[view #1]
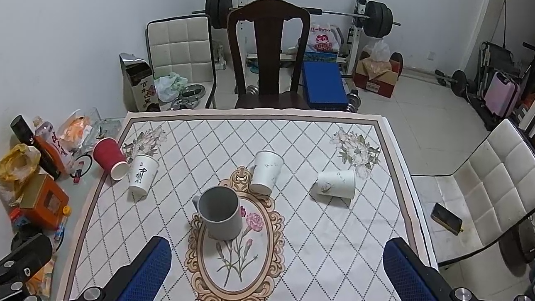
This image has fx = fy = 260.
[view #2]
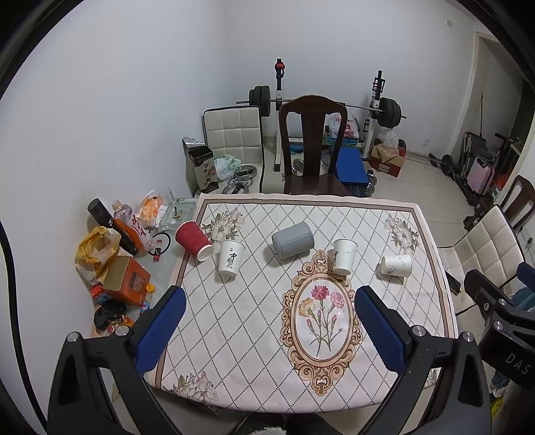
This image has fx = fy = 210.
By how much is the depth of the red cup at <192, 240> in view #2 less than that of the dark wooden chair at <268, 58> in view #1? 0.70 metres
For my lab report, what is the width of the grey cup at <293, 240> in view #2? 0.11 metres
